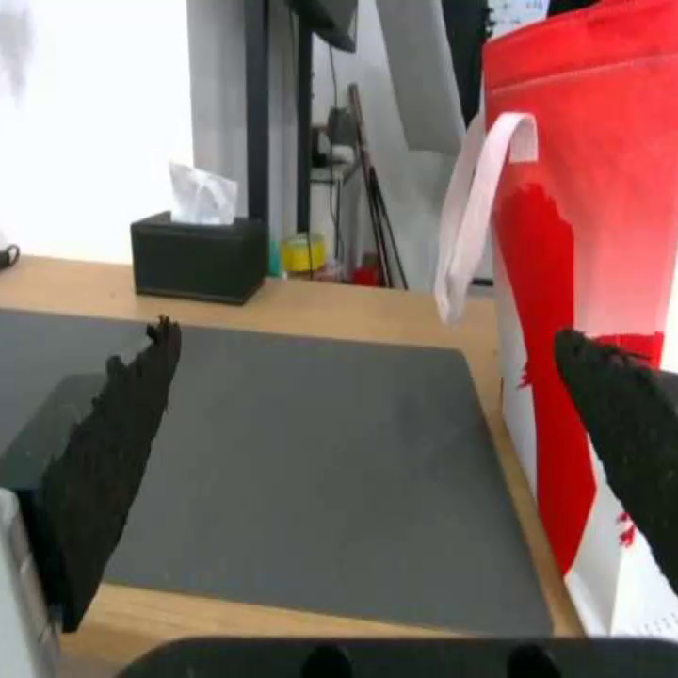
camera-to-black tissue box at (182,260) distance = 77.1 centimetres
camera-to-bag at (634,201) distance = 24.4 centimetres
length of the black tissue box at (182,260) = 23.1 centimetres
